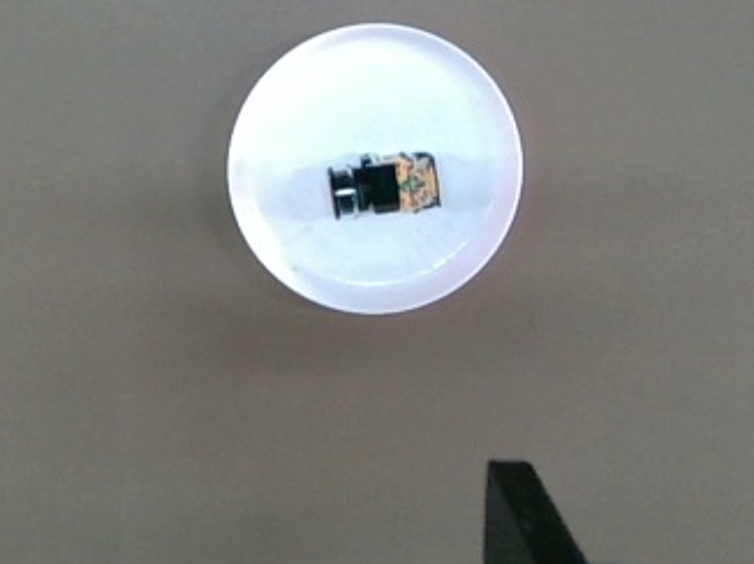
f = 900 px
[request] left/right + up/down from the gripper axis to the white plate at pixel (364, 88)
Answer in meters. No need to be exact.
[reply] 0.06m right / 0.06m up
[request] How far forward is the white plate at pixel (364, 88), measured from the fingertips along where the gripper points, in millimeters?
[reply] 413mm
